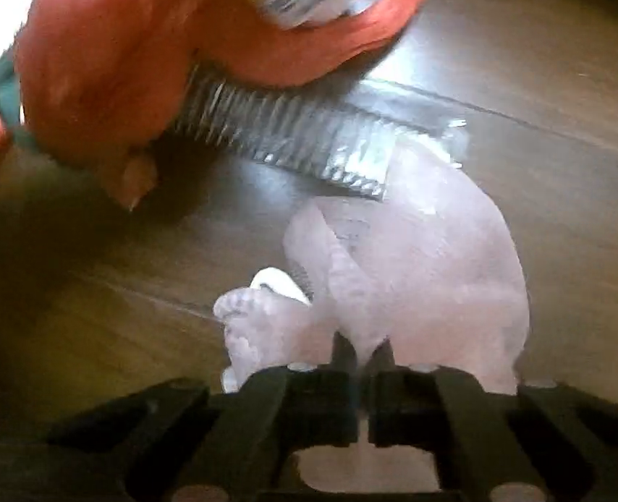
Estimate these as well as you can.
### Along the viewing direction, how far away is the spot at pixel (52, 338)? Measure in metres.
Depth: 0.286 m.

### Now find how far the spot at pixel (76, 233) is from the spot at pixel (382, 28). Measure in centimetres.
Around 19.2 cm.

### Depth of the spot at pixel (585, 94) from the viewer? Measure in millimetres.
Around 260 mm.

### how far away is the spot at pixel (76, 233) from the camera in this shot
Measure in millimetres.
278 mm.

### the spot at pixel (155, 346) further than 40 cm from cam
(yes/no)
No

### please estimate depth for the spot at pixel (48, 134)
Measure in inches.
7.4 in.

